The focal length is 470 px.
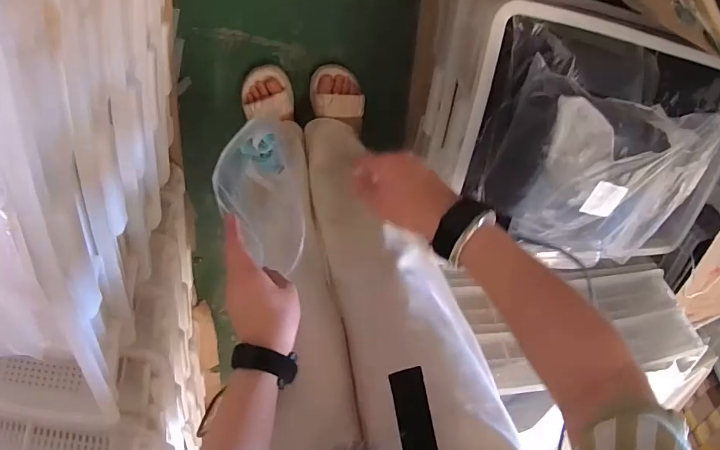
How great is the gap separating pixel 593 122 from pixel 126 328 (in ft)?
1.746

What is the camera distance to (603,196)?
0.539 metres

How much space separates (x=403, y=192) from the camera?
431mm

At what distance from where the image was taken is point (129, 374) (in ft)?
1.578

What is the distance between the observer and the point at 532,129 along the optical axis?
19.78 inches

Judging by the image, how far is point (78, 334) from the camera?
306 mm

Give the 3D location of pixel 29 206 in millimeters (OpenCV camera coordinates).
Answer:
(-178, -7, 211)

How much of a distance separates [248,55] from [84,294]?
63.1 centimetres

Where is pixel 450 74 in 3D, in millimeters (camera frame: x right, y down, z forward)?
(135, -210, 647)

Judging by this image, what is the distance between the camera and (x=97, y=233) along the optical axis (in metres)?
0.360

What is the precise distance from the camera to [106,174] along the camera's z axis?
0.356m

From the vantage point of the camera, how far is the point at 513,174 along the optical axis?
543mm

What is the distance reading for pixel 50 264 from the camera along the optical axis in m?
0.245

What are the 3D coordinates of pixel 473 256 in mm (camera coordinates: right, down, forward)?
(95, 27, 390)
